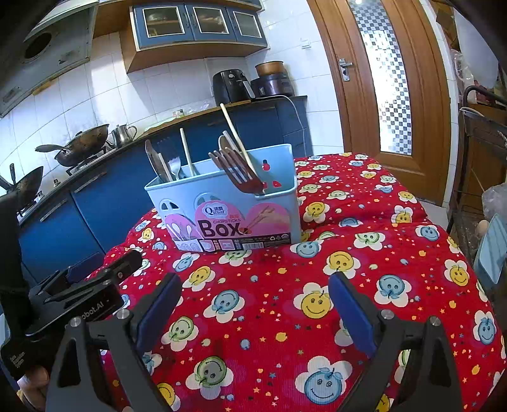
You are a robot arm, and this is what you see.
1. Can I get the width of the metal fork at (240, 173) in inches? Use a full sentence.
Side to side, the width of the metal fork at (240, 173) is about 0.8 inches.
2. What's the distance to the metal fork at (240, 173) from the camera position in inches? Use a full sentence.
From where the picture was taken, the metal fork at (240, 173) is about 6.8 inches away.
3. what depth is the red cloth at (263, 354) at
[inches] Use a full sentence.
The red cloth at (263, 354) has a depth from the camera of 5.0 inches.
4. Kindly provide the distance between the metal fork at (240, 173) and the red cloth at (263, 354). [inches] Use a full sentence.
distance from the metal fork at (240, 173) to the red cloth at (263, 354) is roughly 6.1 inches
